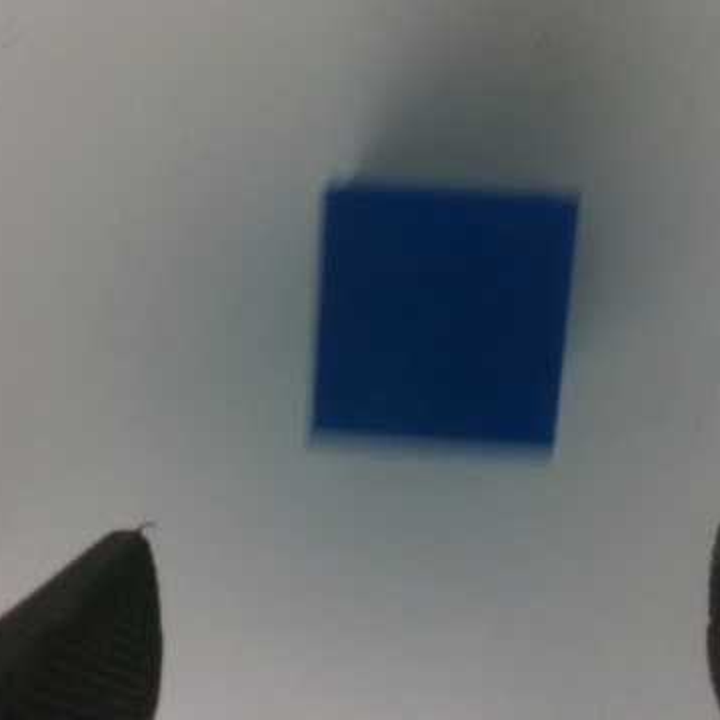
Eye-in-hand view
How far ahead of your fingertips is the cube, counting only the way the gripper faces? 0.062m forward.
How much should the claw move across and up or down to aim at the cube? Move 0.004m to the right and 0.018m up to align with the cube.
